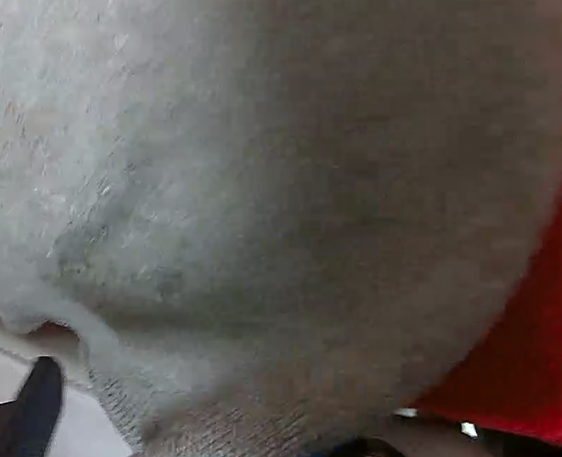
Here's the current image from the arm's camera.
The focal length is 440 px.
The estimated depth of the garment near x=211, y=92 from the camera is 8.7 centimeters.
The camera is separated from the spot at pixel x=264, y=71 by 8.4 centimeters.
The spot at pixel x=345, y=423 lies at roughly 8.3 centimeters from the camera.
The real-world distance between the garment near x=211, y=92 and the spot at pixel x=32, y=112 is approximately 5.7 centimeters.
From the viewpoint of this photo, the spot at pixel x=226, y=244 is 9.3 centimeters away.
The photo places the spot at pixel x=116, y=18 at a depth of 8.9 centimeters.
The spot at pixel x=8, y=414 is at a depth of 7.6 centimeters.
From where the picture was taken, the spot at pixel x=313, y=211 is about 8.7 centimeters away.
